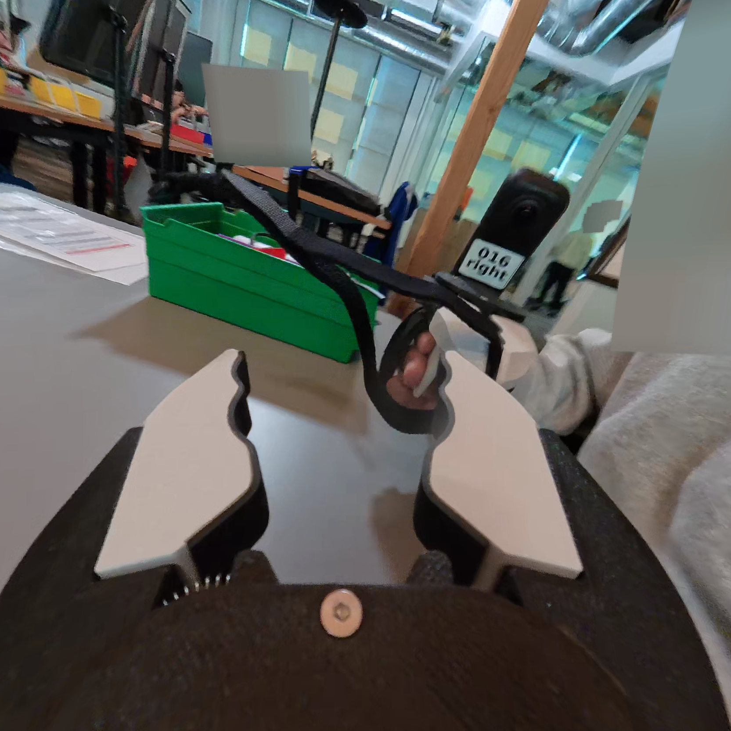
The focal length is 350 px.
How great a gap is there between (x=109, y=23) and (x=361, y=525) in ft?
4.13

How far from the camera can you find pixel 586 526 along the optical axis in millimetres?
67

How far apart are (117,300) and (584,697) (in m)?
0.48

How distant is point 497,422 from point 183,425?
0.08 m

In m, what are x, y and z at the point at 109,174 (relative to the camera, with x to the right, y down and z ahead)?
(-2.386, -1.763, 3.194)

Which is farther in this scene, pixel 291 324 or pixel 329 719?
pixel 291 324

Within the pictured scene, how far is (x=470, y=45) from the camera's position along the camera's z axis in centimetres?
376.7

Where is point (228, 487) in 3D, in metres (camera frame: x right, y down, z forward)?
(-0.028, 0.025, 0.071)

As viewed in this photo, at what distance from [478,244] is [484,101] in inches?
110.36

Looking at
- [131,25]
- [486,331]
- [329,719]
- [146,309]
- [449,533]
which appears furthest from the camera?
[131,25]

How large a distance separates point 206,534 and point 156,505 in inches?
0.53

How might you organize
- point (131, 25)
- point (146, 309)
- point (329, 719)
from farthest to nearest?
point (131, 25), point (146, 309), point (329, 719)

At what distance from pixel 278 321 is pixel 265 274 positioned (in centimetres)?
5.9

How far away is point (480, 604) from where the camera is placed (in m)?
0.05

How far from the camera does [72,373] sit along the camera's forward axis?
0.27 metres

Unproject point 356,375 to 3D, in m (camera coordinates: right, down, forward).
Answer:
(-0.013, 0.013, 0.442)

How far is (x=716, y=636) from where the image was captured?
20.3cm

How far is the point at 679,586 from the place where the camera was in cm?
23.3

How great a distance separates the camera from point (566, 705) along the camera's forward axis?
0.04 m

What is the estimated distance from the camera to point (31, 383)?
25.0 cm

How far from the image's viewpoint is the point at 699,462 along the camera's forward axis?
0.827 feet

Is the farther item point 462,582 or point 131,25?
point 131,25
